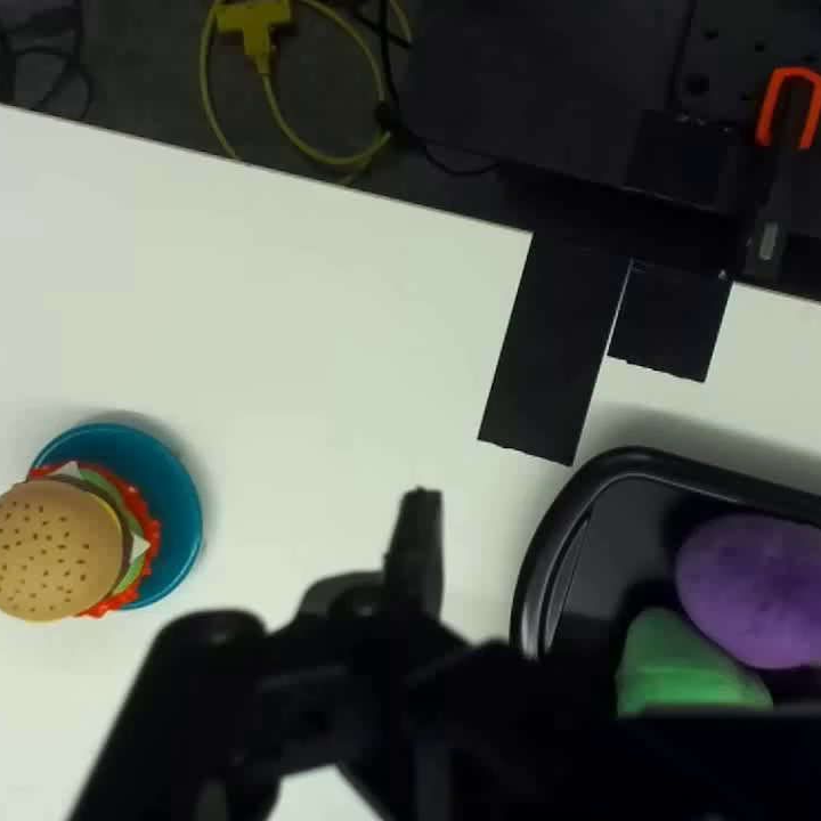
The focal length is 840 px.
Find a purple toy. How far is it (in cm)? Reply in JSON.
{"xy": [770, 577], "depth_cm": 36.2}
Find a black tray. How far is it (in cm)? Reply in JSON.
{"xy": [639, 494], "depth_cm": 41.9}
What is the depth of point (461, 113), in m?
0.459
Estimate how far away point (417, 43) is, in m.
0.456
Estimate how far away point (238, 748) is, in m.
0.091
